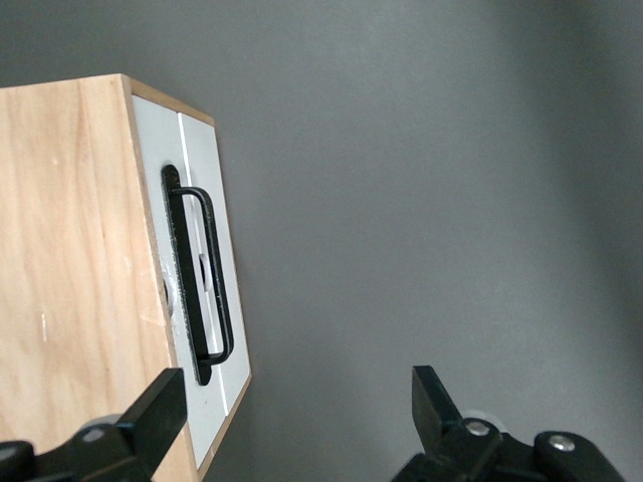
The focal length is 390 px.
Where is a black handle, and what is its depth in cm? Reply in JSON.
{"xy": [175, 191], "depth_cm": 33.7}
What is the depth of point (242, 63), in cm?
47.8
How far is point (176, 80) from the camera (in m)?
0.485
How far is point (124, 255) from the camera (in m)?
0.300
